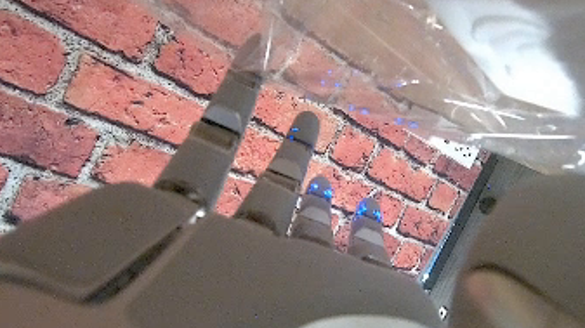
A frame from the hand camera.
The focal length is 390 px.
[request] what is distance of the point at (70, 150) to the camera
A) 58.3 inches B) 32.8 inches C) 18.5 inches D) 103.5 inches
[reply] C) 18.5 inches
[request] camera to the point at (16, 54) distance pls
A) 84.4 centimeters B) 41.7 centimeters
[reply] B) 41.7 centimeters
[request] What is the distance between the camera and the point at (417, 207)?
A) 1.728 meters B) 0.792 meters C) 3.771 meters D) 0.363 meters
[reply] B) 0.792 meters
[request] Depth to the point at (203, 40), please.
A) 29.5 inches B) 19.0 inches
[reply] B) 19.0 inches
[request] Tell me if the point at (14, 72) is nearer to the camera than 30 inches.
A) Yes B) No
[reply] A) Yes
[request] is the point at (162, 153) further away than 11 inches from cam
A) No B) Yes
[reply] B) Yes
